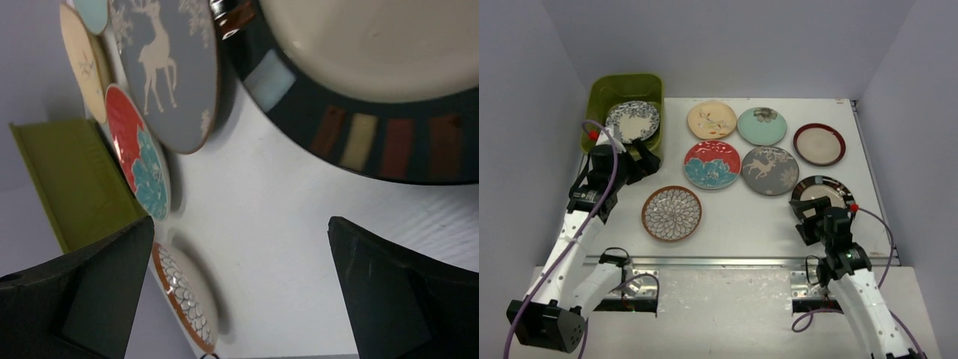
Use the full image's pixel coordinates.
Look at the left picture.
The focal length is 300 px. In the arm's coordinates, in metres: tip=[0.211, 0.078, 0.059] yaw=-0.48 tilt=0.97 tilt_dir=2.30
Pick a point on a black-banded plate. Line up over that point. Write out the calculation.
Black-banded plate: pixel (359, 90)
Spot straight below the gripper: (332, 181)
Offset right in the picture ~ 0.012 m
Offset up in the picture ~ 0.061 m
Picture right, in the arm's axes = (cos(yaw), sin(yaw)) = (cos(-0.48), sin(-0.48)) = (0.887, -0.462)
Picture up, in the arm's axes = (-sin(yaw), cos(yaw)) = (0.462, 0.887)
Move = offset right * picture right + offset up * picture up = 0.012 * (0.887, -0.462) + 0.061 * (0.462, 0.887) = (0.039, 0.049) m
Goal = tip + move = (0.211, 0.078) + (0.039, 0.049) = (0.250, 0.127) m
Length of the move = sqrt(0.039**2 + 0.049**2) = 0.063 m
Already lined up (within 0.02 m)? 0.063 >= 0.02, so no
